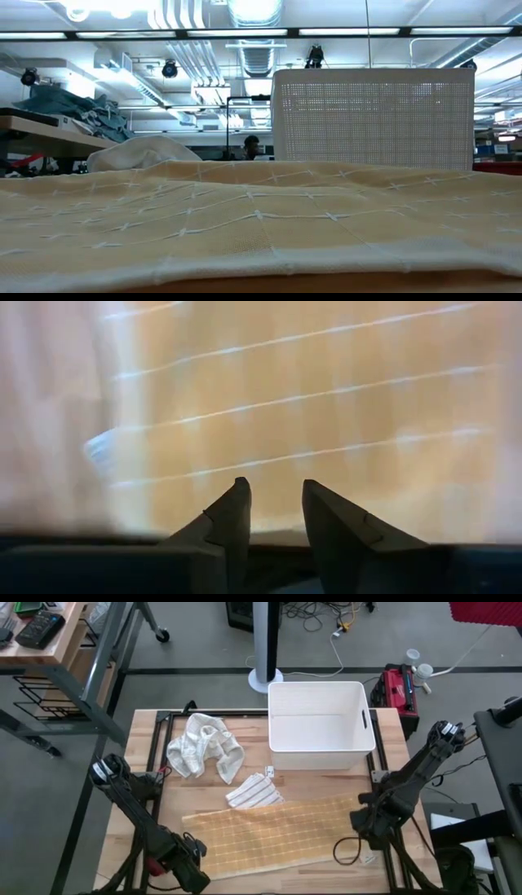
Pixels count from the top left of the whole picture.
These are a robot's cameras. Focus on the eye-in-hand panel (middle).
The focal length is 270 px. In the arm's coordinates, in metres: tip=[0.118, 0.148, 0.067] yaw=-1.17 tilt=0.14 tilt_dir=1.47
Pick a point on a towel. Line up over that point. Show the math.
Towel: pixel (327, 407)
Going straight down, the gripper lands at: (288, 444)
Gap right in the image ~ 0.023 m
Gap up in the image ~ 0.026 m
Image right, in the arm's axes = (cos(yaw), sin(yaw)) = (cos(-1.17), sin(-1.17)) = (0.390, -0.921)
Image up, in the arm's axes = (-sin(yaw), cos(yaw)) = (0.921, 0.390)
Move = gap right * image right + gap up * image up = 0.023 * (0.390, -0.921) + 0.026 * (0.921, 0.390) = (0.033, -0.011) m
Goal = tip + move = (0.118, 0.148) + (0.033, -0.011) = (0.151, 0.137) m
Distance to move = sqrt(0.033**2 + (-0.011)**2) = 0.035 m
Already lined up (within 0.02 m)? 0.035 >= 0.02, so no
